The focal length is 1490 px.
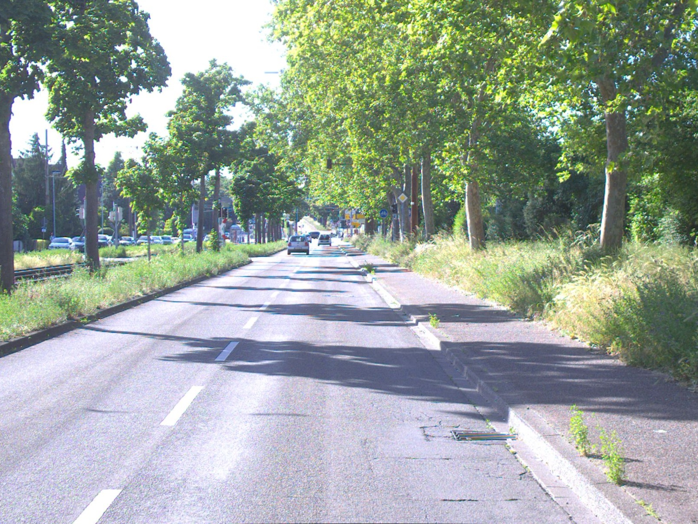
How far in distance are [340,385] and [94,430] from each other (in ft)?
12.8

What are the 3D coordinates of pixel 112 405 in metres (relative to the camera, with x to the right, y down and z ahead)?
(-2.07, 1.24, 13.11)

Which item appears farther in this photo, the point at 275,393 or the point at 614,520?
the point at 275,393

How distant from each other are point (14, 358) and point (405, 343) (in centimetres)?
526

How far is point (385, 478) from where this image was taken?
936 centimetres

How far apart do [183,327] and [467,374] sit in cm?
792

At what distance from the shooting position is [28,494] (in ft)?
28.4

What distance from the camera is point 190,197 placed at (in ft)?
184

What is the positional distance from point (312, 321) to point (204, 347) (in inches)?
211

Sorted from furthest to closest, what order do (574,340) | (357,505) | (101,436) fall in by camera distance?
1. (574,340)
2. (101,436)
3. (357,505)

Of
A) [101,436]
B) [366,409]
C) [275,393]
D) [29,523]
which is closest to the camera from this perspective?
[29,523]

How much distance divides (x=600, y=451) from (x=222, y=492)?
8.13ft

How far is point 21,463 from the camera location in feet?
32.2

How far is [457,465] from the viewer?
10067 mm

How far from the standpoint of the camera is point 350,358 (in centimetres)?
1794

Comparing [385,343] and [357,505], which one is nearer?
[357,505]

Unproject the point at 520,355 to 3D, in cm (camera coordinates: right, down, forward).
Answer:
(195, 106, 1704)

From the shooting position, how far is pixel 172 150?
148 ft

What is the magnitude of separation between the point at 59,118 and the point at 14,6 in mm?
11790

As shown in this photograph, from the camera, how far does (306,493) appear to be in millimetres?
8776

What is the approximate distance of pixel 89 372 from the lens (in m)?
16.0

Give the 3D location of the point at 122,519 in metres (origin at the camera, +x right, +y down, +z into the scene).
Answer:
(-1.21, 1.37, 8.00)

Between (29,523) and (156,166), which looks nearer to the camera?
(29,523)
